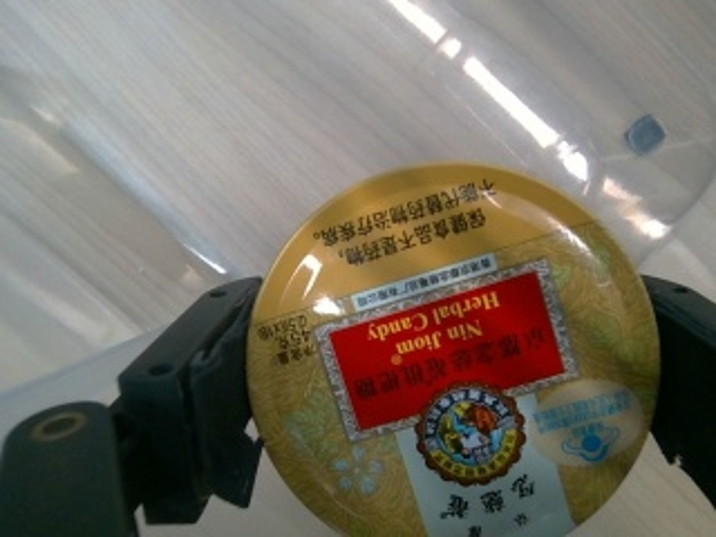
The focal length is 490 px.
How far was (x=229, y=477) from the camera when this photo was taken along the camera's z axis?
74 mm

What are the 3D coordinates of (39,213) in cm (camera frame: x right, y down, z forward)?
(-9.3, -1.6, 15.1)

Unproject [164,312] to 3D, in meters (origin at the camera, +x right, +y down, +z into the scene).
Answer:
(-0.058, 0.013, 0.151)

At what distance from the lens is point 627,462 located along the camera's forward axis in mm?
73

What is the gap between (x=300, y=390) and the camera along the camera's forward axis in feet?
0.251

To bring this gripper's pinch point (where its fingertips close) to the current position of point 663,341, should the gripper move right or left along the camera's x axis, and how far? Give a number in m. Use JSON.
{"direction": "right", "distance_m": 0.031}

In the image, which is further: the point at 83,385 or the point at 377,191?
the point at 83,385

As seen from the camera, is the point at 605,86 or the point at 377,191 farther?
the point at 605,86

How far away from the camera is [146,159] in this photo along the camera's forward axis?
0.150 metres

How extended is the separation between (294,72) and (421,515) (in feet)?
0.409

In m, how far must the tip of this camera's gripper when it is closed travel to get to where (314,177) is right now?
0.060

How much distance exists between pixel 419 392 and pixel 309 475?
0.022 metres

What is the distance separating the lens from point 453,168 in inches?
2.91

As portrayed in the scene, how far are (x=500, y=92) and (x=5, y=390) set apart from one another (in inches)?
6.85

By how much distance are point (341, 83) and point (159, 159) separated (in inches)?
2.30

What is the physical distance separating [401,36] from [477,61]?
0.080 ft

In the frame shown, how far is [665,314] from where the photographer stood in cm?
7.5

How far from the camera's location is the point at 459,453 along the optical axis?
2.90 inches

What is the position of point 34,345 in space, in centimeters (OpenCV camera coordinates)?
(-9.6, 2.3, 15.3)

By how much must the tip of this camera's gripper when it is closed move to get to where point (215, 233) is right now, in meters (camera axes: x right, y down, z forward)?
(-0.061, -0.017, 0.039)

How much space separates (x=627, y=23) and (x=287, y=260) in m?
0.140

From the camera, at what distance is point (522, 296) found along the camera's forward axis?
0.072 meters

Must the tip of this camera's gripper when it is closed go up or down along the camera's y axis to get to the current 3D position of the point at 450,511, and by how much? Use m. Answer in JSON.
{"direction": "down", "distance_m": 0.031}

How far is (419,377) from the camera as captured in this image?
2.90 inches

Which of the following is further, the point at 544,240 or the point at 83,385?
the point at 83,385
